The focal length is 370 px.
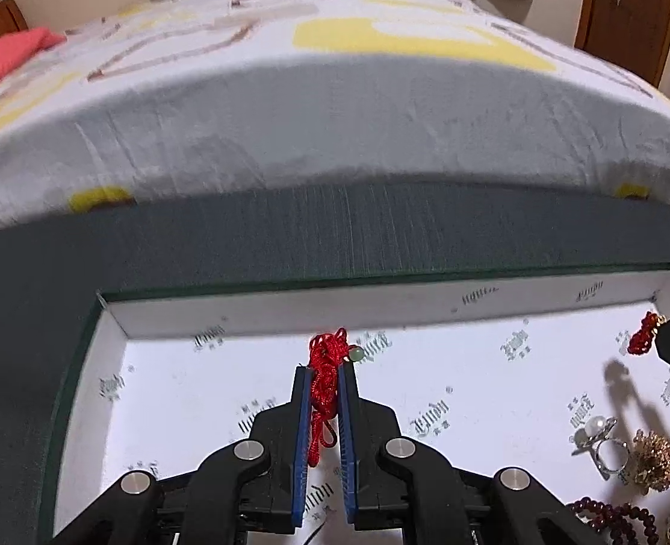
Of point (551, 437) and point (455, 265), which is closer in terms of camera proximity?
point (551, 437)

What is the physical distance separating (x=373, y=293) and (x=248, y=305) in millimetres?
54

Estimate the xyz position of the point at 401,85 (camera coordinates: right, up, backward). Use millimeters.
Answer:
(54, 150, -266)

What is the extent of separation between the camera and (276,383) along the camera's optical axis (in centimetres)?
15.5

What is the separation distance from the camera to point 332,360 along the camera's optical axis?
0.128m

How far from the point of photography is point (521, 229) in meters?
0.253

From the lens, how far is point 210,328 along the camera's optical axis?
16.6 centimetres

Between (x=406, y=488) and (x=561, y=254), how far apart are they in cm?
23.4

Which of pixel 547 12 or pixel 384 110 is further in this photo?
pixel 547 12

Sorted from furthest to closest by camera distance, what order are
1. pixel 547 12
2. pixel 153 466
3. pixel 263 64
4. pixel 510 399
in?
pixel 547 12 → pixel 263 64 → pixel 510 399 → pixel 153 466

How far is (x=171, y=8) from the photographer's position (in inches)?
31.21

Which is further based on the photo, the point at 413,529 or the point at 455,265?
the point at 455,265

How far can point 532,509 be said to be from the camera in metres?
0.052

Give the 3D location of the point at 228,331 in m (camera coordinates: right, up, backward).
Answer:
(-0.050, -0.028, -0.168)

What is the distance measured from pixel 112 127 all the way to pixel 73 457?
0.278 metres

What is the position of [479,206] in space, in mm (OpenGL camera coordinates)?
(114, 52, -273)

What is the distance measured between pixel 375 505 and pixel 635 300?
0.219 metres

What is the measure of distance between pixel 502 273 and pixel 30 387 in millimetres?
264

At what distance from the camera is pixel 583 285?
164 mm

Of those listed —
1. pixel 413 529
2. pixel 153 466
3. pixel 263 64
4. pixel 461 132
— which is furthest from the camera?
pixel 461 132

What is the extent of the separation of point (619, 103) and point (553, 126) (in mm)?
95

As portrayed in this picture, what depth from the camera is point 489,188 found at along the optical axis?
0.292 metres

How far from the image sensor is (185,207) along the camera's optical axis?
277mm
